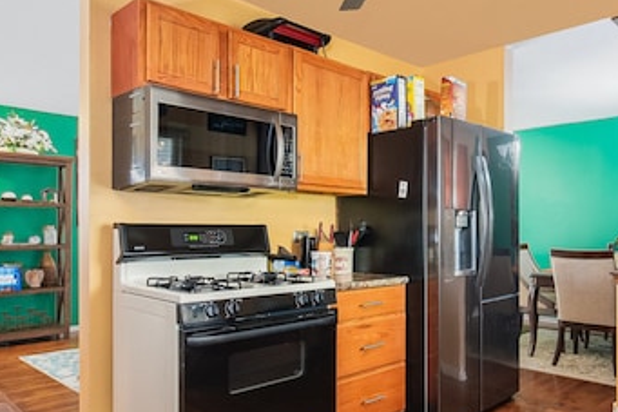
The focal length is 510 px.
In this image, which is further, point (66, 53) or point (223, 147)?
point (66, 53)

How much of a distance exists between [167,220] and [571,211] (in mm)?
5599

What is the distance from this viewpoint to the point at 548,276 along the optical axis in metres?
4.47

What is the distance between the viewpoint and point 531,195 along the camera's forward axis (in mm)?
6891

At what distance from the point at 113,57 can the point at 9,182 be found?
3.91 meters

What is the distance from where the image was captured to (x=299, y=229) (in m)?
3.18

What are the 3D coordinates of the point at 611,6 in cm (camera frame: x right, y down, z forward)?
(176, -116, 273)

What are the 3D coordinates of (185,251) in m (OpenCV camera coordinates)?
(-0.56, 0.22, 2.58)

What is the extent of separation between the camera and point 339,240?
9.88 feet

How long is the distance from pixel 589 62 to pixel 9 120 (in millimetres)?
5602

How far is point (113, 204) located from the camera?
8.26 feet

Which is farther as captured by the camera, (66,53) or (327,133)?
(66,53)

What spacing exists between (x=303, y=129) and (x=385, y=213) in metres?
0.69

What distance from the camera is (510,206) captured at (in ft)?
10.2

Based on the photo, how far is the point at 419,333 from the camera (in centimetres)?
276

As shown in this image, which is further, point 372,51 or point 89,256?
point 372,51

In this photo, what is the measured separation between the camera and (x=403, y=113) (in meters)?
3.03

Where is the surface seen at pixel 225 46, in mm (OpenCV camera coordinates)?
(-368, -749, 2513)

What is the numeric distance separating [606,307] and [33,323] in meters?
5.45

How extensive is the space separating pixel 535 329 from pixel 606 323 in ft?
2.59

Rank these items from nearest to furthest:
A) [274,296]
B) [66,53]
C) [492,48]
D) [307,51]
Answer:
1. [274,296]
2. [307,51]
3. [492,48]
4. [66,53]

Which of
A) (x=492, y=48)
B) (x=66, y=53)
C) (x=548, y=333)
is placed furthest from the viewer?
(x=548, y=333)

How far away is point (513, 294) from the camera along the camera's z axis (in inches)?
124
